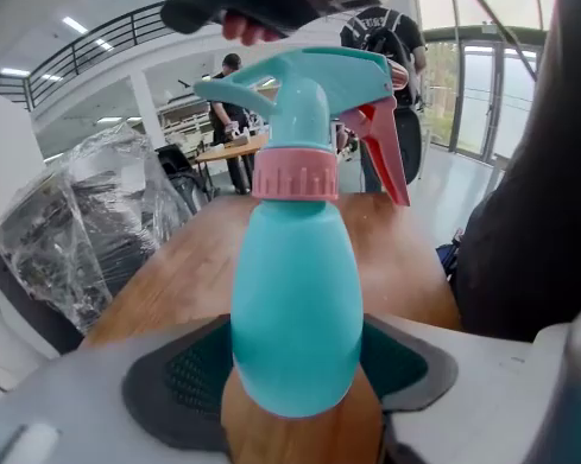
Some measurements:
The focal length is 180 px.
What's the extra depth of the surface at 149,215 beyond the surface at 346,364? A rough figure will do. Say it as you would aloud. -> four hundred twenty-one millimetres
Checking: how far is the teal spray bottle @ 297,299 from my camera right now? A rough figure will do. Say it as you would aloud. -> fifty-eight millimetres
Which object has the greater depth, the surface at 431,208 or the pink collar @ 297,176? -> the surface at 431,208
